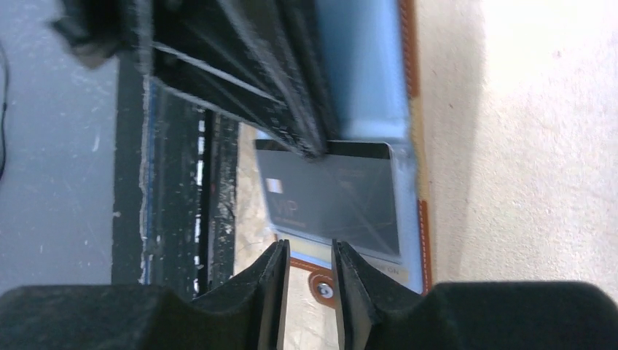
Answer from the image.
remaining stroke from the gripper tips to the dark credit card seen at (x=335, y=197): 1.6 centimeters
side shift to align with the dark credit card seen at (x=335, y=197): right: 1.2 centimeters
